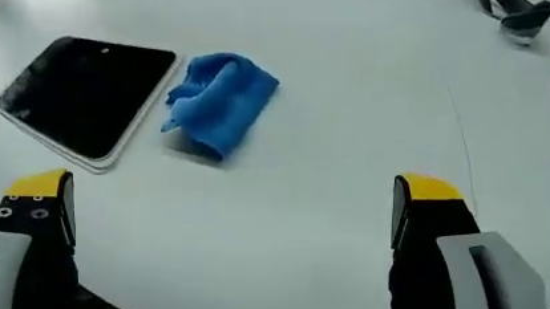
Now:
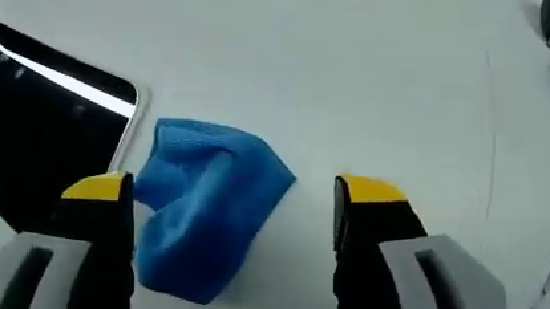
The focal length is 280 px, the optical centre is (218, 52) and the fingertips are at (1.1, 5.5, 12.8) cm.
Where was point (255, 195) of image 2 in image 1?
[252, 90]
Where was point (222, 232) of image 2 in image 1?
[231, 106]
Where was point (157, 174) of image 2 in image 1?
[188, 87]
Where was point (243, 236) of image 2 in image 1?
[247, 117]
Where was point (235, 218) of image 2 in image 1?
[240, 100]
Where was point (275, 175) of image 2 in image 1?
[265, 79]
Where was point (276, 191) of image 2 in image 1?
[267, 89]
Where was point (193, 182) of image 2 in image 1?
[212, 84]
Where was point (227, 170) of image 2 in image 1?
[234, 71]
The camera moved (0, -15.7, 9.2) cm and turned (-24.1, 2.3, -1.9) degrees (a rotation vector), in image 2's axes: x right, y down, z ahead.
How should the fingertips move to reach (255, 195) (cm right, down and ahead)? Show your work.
Same point in image 1: (252, 90)
Lens distortion: large, but it mostly cancels out here
Without the rotation = (252, 90) rotated by (24.1, -2.3, 1.9) degrees = (242, -29)
Shift in y = -29 − 195 = -224 px
Pixels from centre = -29 − 52 = -81 px
Depth = (focal length × move down − pixels from centre × move ahead) / shift = (280 × (-15.7) − (-81) × 9.2) / (-224) = (-4396 − (-745.2)) / (-224) = -3650.8 / (-224) = 16.3 cm
Right of the camera ≈ 2.4 cm
Down from the camera ≈ 9.3 cm
Offset = (right, down, depth) − fingertips = (2.4, 9.3, 16.3) − (1.1, 5.5, 12.8) = (1.3, 3.8, 3.5) cm
Would closing now pinch that exact spot? no
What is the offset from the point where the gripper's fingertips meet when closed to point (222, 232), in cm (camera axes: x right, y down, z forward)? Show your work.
Same point in image 1: (231, 106)
Lens distortion: too large to triangulate
Depth ≈ 13.7 cm
Right of the camera ≈ 0.2 cm
Down from the camera ≈ 10.4 cm
Offset = (right, down, depth) − fingertips = (0.2, 10.4, 13.7) − (1.1, 5.5, 12.8) = (-0.9, 4.9, 0.9) cm
Would closing now pinch that exact spot? no
